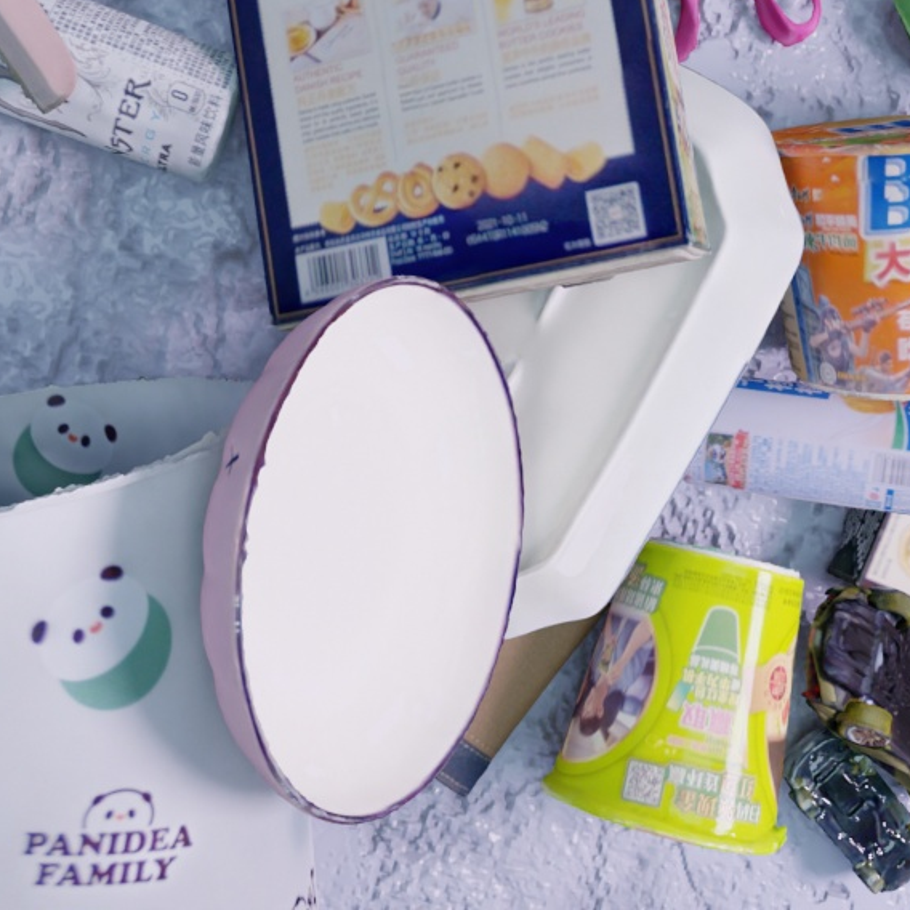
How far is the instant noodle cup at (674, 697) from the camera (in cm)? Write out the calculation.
Endpoints: (728, 554), (657, 833)
Actual size ~ 13.1 cm
Size in the image = sqrt((728 - 657)**2 + (833 - 554)**2) = 288 px
Focal length ~ 1470 px
Distance from the camera = focal length * actual size / size in the image = 1470 * 13.1 / 288 = 66.9 cm
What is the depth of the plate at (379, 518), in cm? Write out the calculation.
Endpoints: (380, 280), (352, 822)
Actual size ~ 19.6 cm
Size in the image = sqrt((380 - 352)**2 + (822 - 280)**2) = 543 px
Distance from the camera = focal length * actual size / size in the image = 1470 * 19.6 / 543 = 53.1 cm
